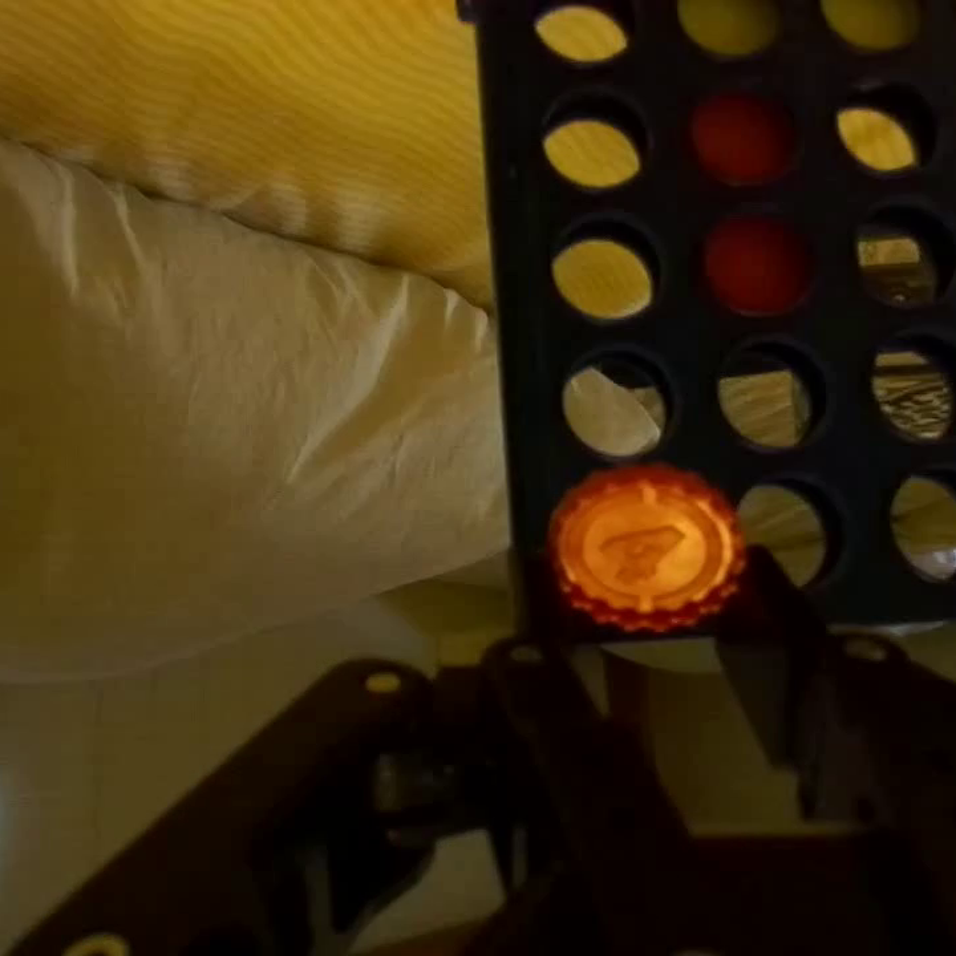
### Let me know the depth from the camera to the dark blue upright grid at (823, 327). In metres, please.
0.218m

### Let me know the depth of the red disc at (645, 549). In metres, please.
0.153m

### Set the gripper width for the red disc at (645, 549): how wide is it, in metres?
0.030m

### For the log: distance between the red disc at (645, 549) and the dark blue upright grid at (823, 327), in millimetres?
95mm

